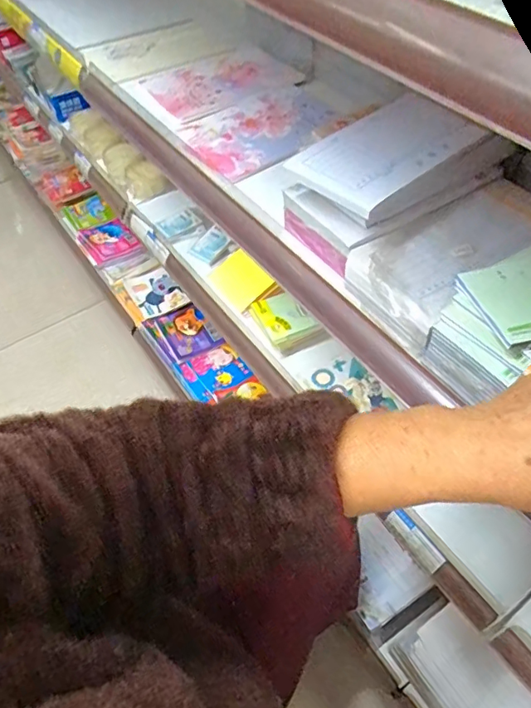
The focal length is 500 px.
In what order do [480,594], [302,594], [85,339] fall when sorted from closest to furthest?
[480,594], [302,594], [85,339]

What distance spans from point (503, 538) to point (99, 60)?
0.911 metres

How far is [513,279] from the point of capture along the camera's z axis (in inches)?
15.26

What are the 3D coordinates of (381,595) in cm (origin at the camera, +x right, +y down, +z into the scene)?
(17.5, 36.5, 75.5)

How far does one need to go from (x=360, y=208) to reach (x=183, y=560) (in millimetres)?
306

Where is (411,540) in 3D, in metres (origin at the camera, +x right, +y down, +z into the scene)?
(0.172, 0.220, 0.591)

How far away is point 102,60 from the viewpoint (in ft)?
2.708

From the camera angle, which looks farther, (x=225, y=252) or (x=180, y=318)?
(x=180, y=318)

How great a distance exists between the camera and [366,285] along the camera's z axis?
0.456 metres

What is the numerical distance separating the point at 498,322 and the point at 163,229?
2.208ft

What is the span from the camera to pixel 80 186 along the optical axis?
145.8 cm

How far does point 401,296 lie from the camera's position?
1.388ft

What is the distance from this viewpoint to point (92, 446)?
26.5 cm

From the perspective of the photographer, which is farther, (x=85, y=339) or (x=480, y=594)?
(x=85, y=339)

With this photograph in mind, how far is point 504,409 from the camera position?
10.58 inches

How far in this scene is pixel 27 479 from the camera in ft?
0.713

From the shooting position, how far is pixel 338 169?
451mm

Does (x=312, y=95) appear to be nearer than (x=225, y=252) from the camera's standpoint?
Yes

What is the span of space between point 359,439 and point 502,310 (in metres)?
0.174

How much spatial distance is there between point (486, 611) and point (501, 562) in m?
0.057

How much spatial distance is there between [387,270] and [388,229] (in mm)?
59

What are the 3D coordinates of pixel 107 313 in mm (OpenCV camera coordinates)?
(-469, -119, 1505)

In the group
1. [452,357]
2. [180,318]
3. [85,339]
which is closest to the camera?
[452,357]
